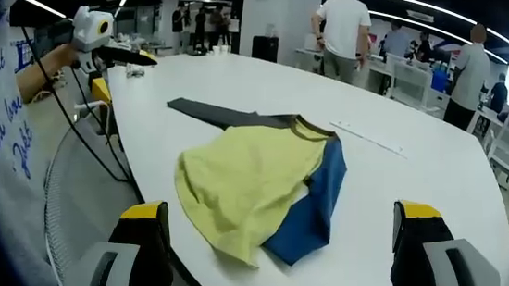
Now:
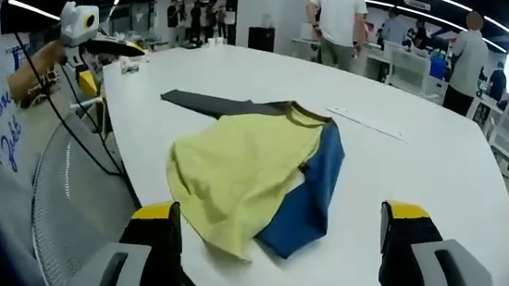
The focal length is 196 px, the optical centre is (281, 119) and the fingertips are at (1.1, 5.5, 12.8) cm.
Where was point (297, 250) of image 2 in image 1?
[301, 258]
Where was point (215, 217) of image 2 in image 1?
[223, 226]
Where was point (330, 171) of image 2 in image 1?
[333, 185]
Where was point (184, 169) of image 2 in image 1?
[193, 178]
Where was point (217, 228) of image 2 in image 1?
[226, 236]
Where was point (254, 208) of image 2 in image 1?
[262, 219]
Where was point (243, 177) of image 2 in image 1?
[249, 189]
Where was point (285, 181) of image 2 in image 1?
[290, 194]
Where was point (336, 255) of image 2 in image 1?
[340, 263]
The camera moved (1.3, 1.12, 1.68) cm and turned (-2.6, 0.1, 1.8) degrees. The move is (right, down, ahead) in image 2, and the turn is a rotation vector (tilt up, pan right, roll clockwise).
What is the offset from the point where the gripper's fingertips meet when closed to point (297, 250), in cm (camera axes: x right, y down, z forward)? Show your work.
Same point in image 1: (301, 258)
Lens distortion: too large to triangulate
Depth ≈ 22.4 cm
Right of the camera ≈ 2.2 cm
Down from the camera ≈ 18.0 cm
From the fingertips = (right, down, depth) - fingertips = (2.2, 18.0, 22.4) - (1.1, 5.5, 12.8) = (1.1, 12.5, 9.6) cm
Between the fingers? no
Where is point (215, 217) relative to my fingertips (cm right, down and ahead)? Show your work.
Same point in image 1: (223, 226)
Lens distortion: too large to triangulate
Depth ≈ 25.3 cm
Right of the camera ≈ -9.8 cm
Down from the camera ≈ 14.5 cm
From the fingertips = (right, down, depth) - fingertips = (-9.8, 14.5, 25.3) - (1.1, 5.5, 12.8) = (-10.9, 9.0, 12.5) cm
Between the fingers? no
